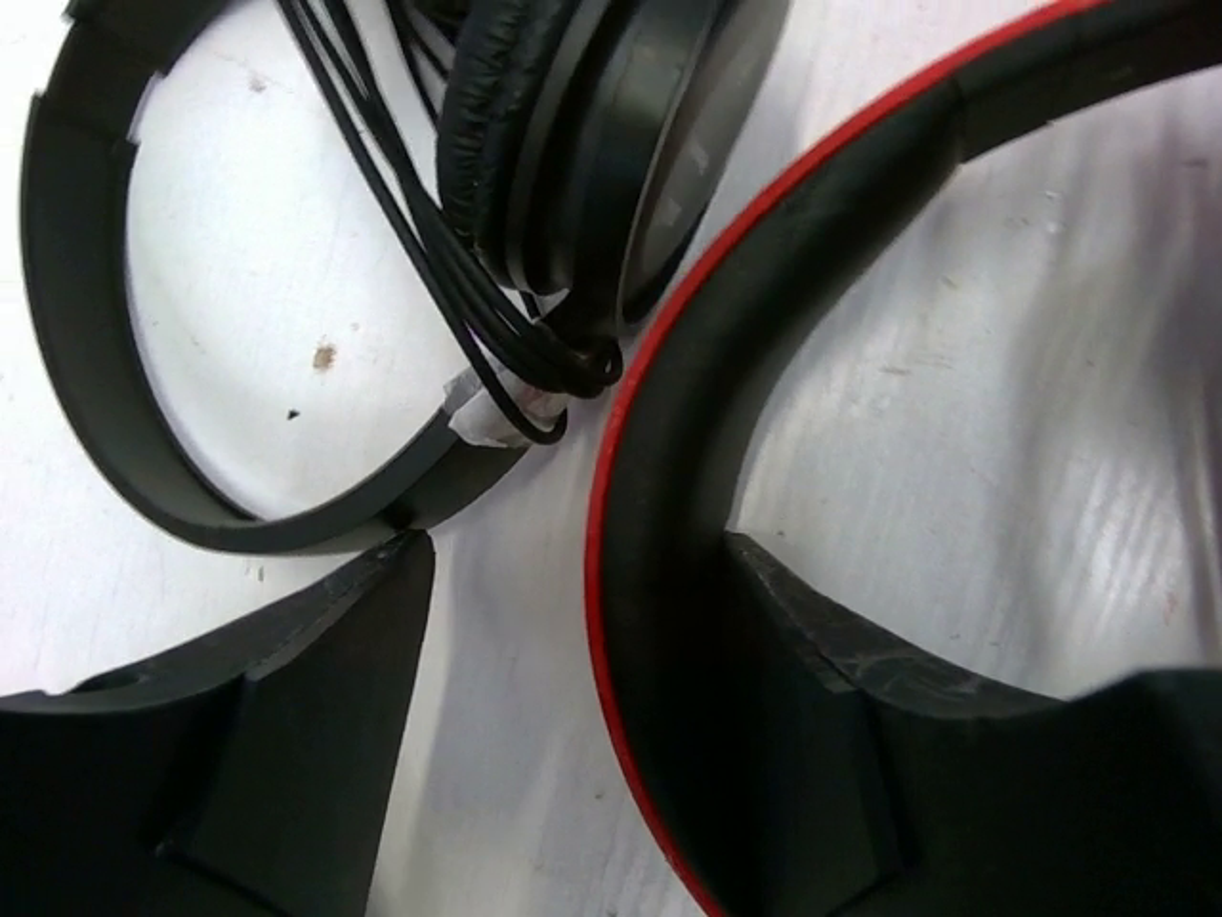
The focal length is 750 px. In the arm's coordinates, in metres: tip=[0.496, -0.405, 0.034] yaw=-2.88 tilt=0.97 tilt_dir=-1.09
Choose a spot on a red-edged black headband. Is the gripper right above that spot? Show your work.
Red-edged black headband: pixel (667, 476)
Spot straight below the gripper: (585, 547)
Gap right in the picture ≈ 0.023 m
Gap up in the picture ≈ 0.013 m
Picture right, in the arm's axes = (cos(yaw), sin(yaw)) = (cos(-2.88), sin(-2.88)) = (-0.966, -0.259)
Picture up, in the arm's axes = (-sin(yaw), cos(yaw)) = (0.259, -0.966)
Move = gap right × picture right + gap up × picture up = 0.023 × (-0.966, -0.259) + 0.013 × (0.259, -0.966) = (-0.019, -0.019) m
Goal = tip + move = (0.496, -0.405) + (-0.019, -0.019) = (0.477, -0.424) m
Length of the move = √((-0.019)² + (-0.019)²) = 0.027 m
Lined up (within 0.02 m)? 0.027 ≥ 0.02, so no
